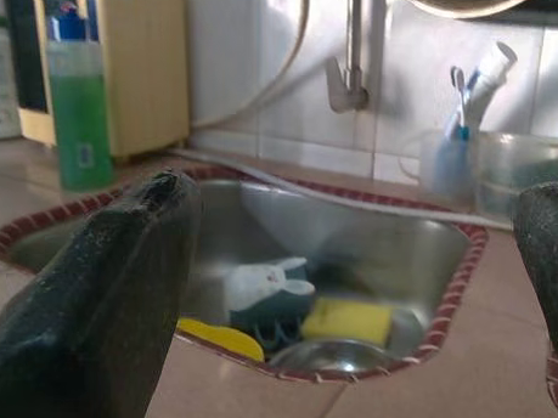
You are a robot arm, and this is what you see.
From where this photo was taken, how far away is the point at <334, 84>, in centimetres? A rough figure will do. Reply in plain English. That's 59 cm.
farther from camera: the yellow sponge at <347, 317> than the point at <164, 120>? no
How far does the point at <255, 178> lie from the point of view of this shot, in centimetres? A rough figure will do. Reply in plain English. Estimated at 68 cm.
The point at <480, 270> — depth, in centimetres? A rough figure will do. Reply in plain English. Somewhere near 42 cm.
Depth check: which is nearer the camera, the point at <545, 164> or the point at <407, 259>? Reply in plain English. Should be the point at <545, 164>.
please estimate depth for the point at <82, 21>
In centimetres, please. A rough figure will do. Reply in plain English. Roughly 56 cm.
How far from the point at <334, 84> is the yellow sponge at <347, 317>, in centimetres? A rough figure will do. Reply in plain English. 28 cm
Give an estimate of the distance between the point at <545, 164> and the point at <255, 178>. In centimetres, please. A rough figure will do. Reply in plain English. About 37 cm.
